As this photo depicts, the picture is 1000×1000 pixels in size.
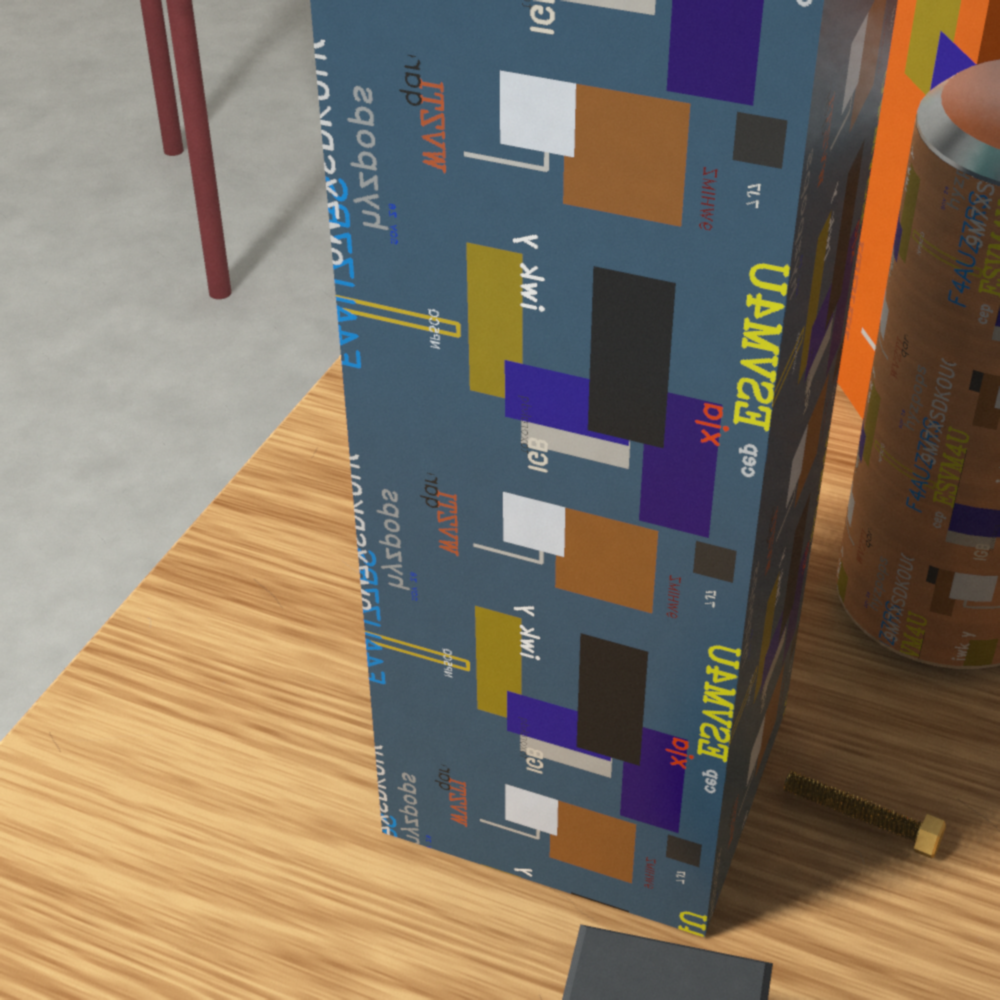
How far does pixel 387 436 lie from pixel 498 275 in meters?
0.042

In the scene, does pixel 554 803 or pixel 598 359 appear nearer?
pixel 598 359

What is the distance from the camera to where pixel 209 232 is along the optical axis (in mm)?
1935

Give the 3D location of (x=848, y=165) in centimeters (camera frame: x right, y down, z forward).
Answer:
(5.5, -5.3, 25.7)

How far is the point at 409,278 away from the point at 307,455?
20.2cm

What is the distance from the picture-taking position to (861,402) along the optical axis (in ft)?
1.502

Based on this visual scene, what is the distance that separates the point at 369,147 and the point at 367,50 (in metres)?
0.015

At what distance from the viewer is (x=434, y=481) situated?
10.95 inches

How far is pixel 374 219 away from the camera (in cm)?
24.8

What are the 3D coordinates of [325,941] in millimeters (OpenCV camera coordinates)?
(-35, 90, 330)

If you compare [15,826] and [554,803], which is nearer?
[554,803]

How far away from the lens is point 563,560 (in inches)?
10.95

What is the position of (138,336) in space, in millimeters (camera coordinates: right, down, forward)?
(-431, -195, 1938)

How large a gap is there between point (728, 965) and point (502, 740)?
6.1cm

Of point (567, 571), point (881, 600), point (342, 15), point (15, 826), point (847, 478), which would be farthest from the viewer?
point (847, 478)

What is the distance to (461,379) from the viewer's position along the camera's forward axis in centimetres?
26.2

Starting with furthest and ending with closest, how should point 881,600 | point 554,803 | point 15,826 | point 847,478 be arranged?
1. point 847,478
2. point 881,600
3. point 15,826
4. point 554,803

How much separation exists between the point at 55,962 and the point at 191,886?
31 millimetres

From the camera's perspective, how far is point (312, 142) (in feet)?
7.548

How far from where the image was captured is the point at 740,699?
0.291m

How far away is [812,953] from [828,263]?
0.145 m

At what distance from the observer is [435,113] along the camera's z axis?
23.2 centimetres

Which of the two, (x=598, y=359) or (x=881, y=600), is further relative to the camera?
(x=881, y=600)
